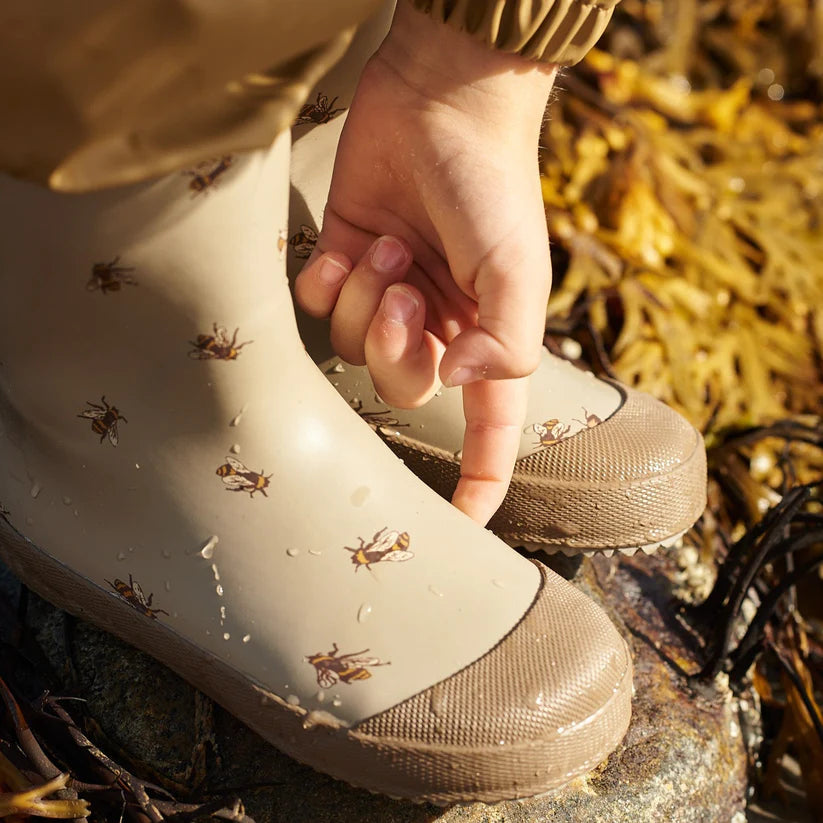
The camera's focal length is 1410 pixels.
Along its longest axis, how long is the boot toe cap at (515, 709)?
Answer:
7.0 cm
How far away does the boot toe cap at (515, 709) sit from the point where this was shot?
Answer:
35.4 cm
